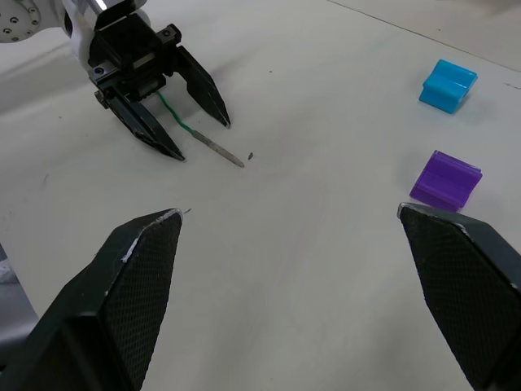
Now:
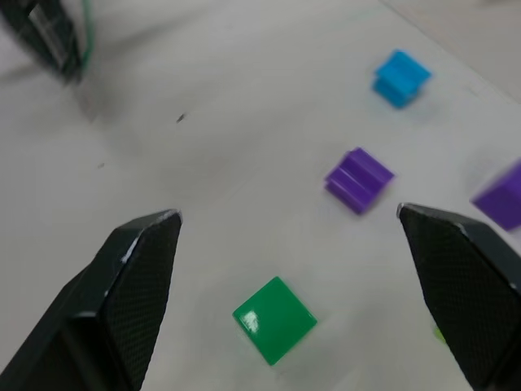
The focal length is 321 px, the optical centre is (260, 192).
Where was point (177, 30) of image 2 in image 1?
[224, 80]
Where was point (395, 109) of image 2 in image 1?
[448, 115]
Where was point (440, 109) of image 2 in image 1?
[493, 106]
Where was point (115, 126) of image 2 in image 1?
[191, 173]
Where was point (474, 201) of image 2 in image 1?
out of view
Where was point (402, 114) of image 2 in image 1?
[456, 119]
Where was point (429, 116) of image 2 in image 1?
[485, 114]
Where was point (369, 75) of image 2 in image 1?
[415, 88]
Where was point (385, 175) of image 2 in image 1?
[479, 169]
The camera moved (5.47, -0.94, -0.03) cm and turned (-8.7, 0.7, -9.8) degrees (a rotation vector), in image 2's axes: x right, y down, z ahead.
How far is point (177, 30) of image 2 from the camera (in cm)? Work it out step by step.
Same point in image 1: (224, 80)
Lens distortion: small
Without the rotation = (224, 80) rotated by (8.7, -0.7, 9.8) degrees = (243, 17)
Disparity in x = 243 − 177 = 66 px
Pixels from centre = 243 − 260 = -17 px
Depth = (focal length × move right − pixels from centre × move ahead) / disparity = (321 × 5.47 − (-17) × (-0.03)) / 66 = (1755.87 − 0.51) / 66 = 1755.36 / 66 = 26.6 cm
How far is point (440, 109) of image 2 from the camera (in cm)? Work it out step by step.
Same point in image 1: (493, 106)
Lens distortion: small
Without the rotation = (493, 106) rotated by (8.7, -0.7, 9.8) degrees = (513, 96)
Disparity in x = 513 − 440 = 73 px
Pixels from centre = 513 − 260 = 253 px
Depth = (focal length × move right − pixels from centre × move ahead) / disparity = (321 × 5.47 − 253 × (-0.03)) / 73 = (1755.87 − (-7.59)) / 73 = 1763.46 / 73 = 24.2 cm
